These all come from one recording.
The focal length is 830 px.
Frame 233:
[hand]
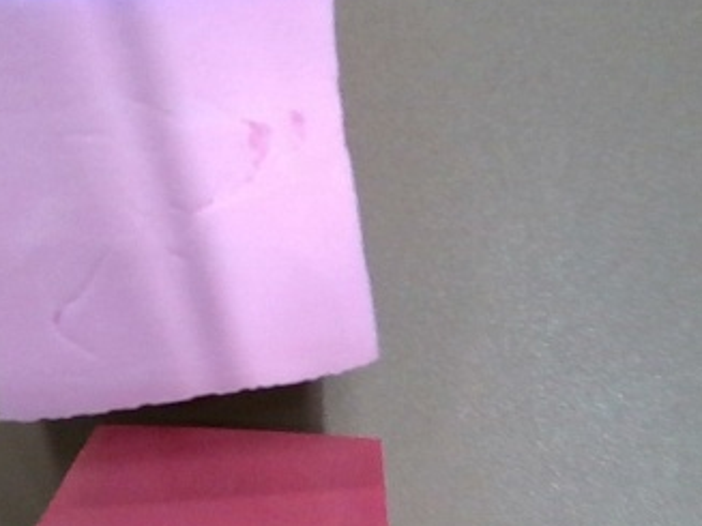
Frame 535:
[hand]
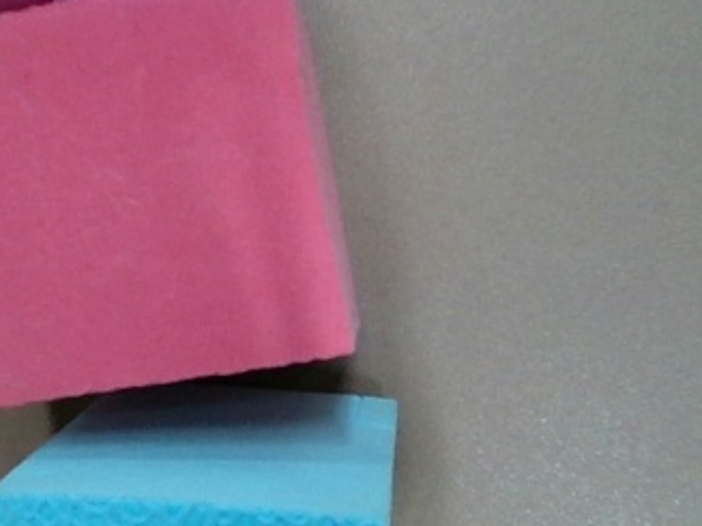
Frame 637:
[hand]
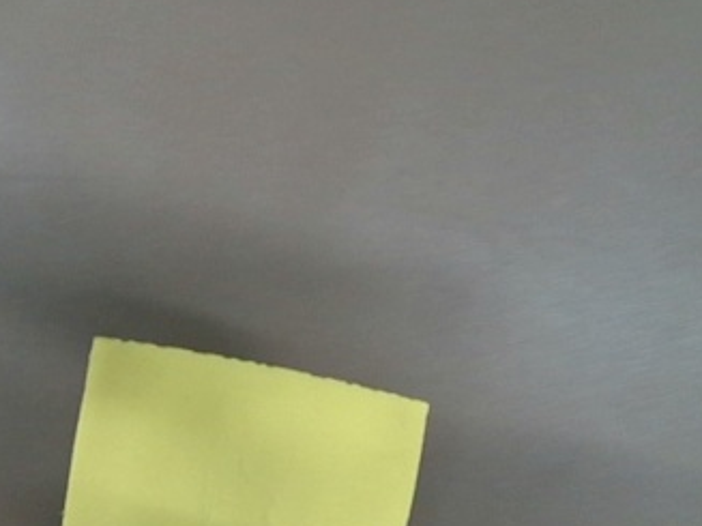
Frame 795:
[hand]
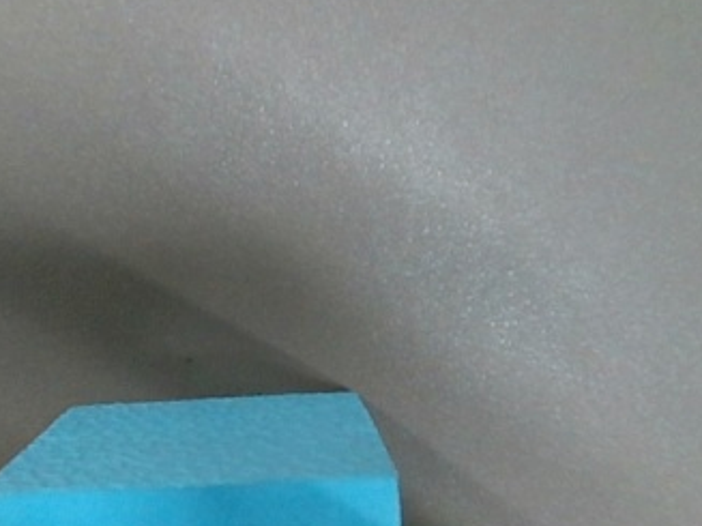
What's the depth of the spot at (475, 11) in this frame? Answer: 168 mm.
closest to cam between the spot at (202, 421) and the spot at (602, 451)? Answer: The spot at (202, 421).
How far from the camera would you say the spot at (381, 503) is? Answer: 112 mm.
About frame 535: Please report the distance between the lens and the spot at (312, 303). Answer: 122 mm.
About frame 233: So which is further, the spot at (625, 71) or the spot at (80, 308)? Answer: The spot at (625, 71).
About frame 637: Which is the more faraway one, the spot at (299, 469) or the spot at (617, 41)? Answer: The spot at (617, 41).
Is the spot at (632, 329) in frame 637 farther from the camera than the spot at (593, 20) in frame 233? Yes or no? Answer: Yes.
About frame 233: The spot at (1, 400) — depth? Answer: 122 mm.
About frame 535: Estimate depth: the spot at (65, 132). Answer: 123 mm.
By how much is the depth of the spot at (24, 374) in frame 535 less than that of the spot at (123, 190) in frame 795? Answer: 41 mm.
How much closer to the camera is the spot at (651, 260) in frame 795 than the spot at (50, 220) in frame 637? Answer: 92 mm.
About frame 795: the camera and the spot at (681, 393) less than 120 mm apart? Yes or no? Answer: No.
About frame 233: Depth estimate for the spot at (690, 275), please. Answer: 193 mm.
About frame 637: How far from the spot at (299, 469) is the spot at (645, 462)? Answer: 157 mm.
